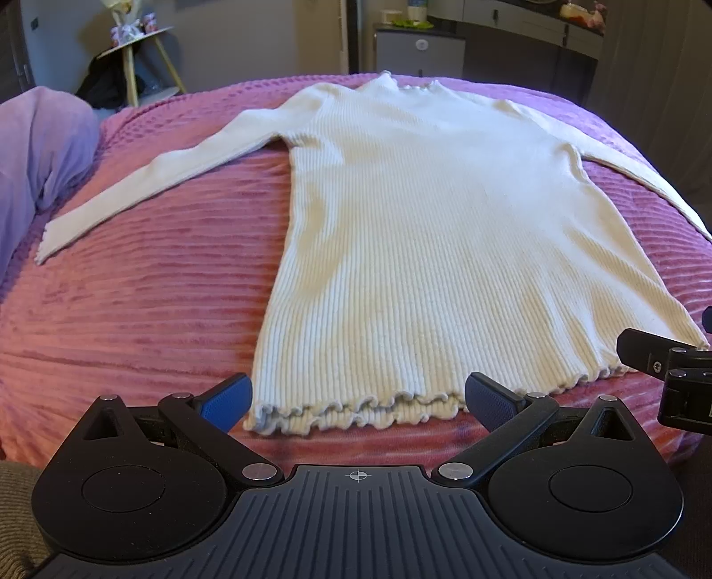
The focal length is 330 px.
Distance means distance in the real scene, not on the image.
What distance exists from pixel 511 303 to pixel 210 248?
0.862 feet

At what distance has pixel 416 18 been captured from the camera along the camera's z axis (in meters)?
1.18

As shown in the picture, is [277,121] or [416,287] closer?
[416,287]

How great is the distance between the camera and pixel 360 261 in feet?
0.88

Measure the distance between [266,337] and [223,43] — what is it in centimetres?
196.3

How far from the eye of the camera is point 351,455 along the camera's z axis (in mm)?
180

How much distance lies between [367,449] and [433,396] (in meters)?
0.05

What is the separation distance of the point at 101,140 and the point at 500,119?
0.75m

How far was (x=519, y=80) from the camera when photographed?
4.644 ft

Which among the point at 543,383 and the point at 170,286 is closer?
the point at 543,383

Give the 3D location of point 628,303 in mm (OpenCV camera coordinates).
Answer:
(258, 9, 238)

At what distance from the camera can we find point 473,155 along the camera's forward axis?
0.37 meters

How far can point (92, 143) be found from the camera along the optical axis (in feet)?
1.29

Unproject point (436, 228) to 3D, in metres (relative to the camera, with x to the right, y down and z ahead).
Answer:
(0.072, -0.059, 0.291)

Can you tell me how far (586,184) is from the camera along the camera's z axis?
1.144ft

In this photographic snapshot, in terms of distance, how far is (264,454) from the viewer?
0.18 m

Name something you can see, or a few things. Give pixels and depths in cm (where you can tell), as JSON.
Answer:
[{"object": "pink bedspread", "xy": [133, 311], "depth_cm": 23.7}, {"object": "purple pillow", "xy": [40, 156]}]

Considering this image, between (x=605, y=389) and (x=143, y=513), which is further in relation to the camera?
(x=605, y=389)
